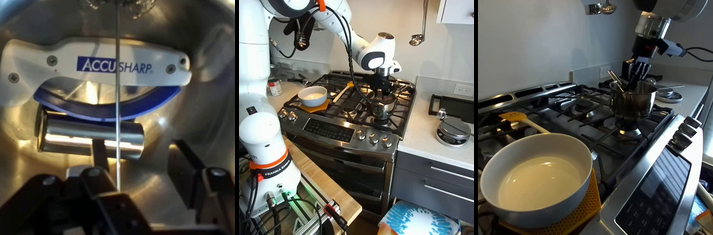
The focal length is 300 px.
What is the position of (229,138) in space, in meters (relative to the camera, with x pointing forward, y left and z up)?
(0.198, -0.069, -0.014)

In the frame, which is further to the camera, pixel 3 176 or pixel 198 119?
pixel 198 119

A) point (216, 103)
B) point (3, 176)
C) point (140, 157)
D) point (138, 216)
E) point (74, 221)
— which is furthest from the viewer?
point (140, 157)

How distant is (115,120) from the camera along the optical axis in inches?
9.01

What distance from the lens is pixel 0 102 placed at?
0.205 meters

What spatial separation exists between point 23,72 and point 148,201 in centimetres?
13.4

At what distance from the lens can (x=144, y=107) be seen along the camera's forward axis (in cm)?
23.3

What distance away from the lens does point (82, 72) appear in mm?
210

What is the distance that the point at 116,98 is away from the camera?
21.5cm

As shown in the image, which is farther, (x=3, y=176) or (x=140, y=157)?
(x=140, y=157)

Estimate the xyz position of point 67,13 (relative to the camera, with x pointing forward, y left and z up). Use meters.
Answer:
(0.195, 0.033, 0.068)

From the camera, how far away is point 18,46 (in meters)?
0.193

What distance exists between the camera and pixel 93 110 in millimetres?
228

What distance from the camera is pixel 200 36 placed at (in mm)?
202

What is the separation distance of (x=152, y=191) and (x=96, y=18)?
136 millimetres

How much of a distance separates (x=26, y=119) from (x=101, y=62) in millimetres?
73

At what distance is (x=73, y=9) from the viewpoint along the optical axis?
0.194 metres

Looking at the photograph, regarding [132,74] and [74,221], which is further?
[132,74]

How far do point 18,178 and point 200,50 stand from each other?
0.154 meters

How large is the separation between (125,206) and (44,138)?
0.130 meters

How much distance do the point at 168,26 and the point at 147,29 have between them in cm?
1.4

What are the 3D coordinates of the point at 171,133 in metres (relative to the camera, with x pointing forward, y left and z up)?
(0.249, -0.042, -0.013)

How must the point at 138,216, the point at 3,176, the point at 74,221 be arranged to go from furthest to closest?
the point at 3,176
the point at 74,221
the point at 138,216
